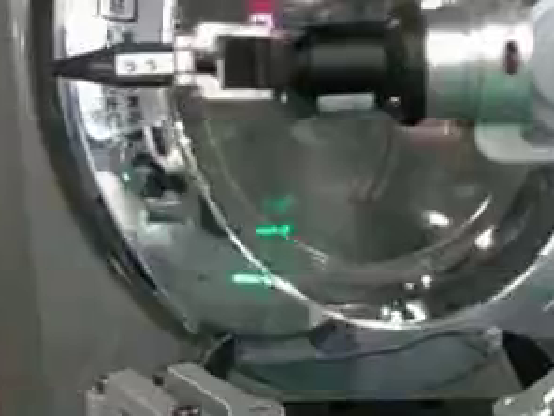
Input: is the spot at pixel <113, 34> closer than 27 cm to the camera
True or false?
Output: False.
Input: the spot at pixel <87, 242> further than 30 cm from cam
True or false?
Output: True.
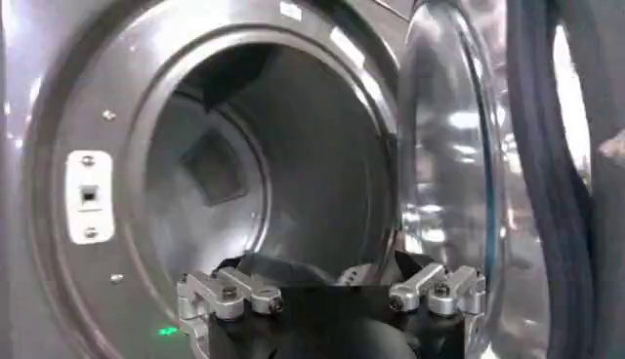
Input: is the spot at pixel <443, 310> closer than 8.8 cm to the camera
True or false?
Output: False.
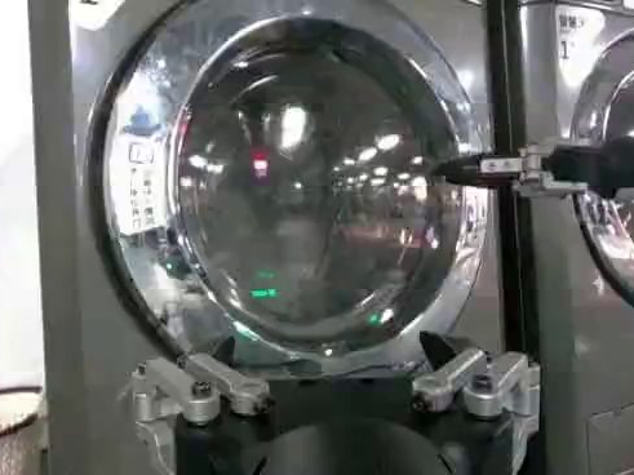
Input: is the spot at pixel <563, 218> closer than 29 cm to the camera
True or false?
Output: False.
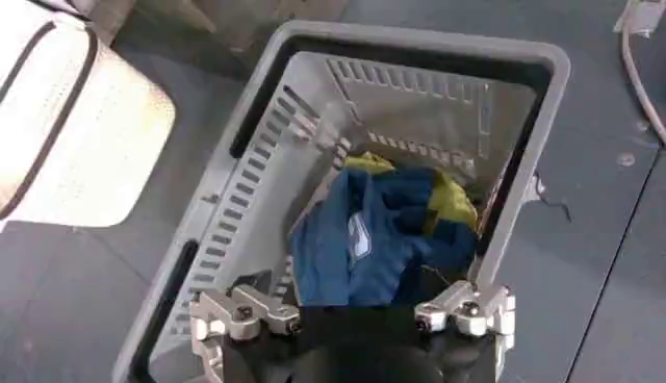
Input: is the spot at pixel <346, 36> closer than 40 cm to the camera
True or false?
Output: True.
